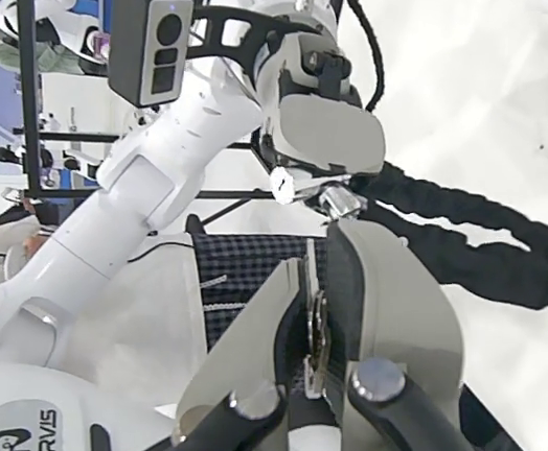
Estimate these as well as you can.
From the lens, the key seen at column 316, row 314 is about 11.6 cm away.
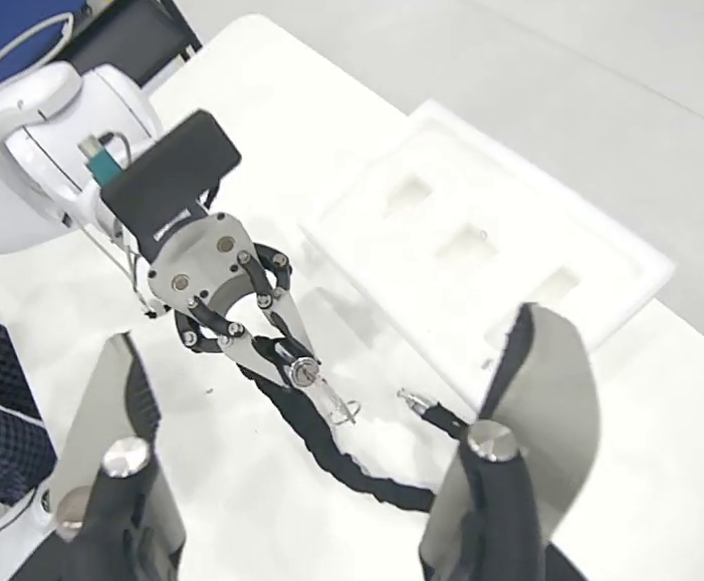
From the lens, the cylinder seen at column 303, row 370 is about 28.7 cm away.
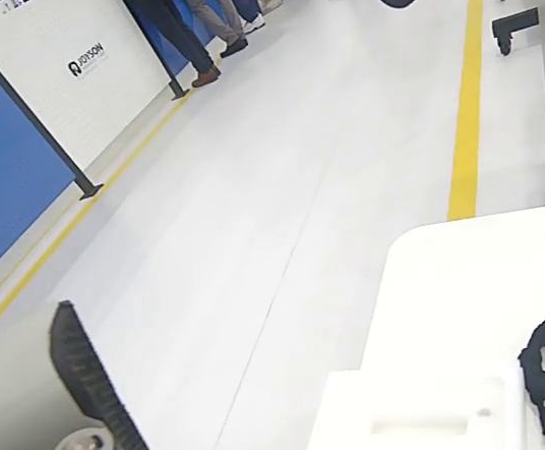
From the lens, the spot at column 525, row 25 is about 240.4 cm away.
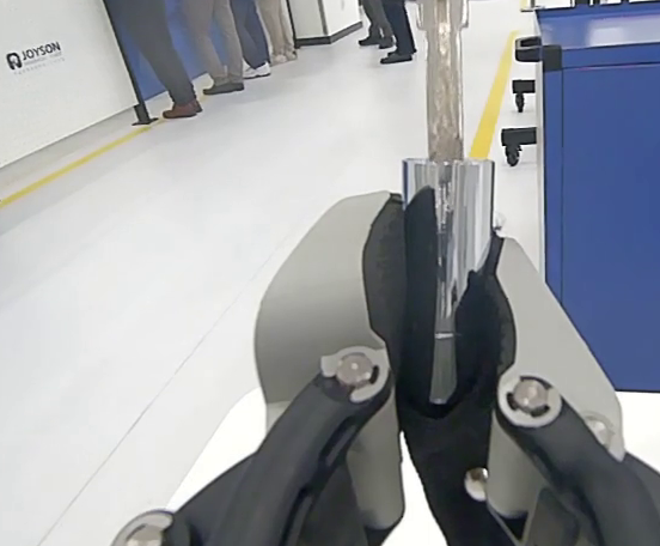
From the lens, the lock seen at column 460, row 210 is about 11.1 cm away.
